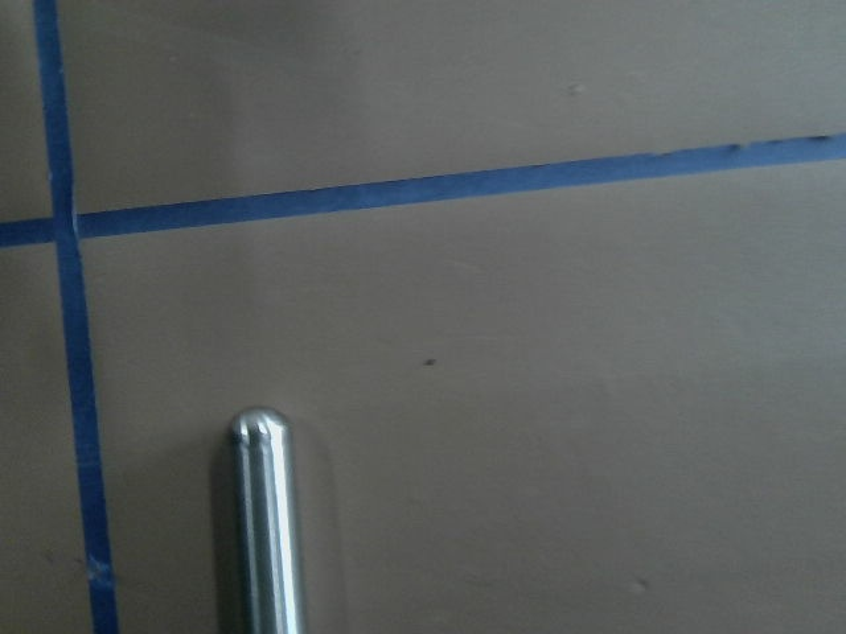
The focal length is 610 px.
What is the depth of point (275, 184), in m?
0.241
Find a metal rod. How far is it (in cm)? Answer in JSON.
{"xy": [259, 429], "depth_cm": 22.1}
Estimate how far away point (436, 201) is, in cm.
24.0
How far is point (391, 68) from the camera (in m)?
0.242
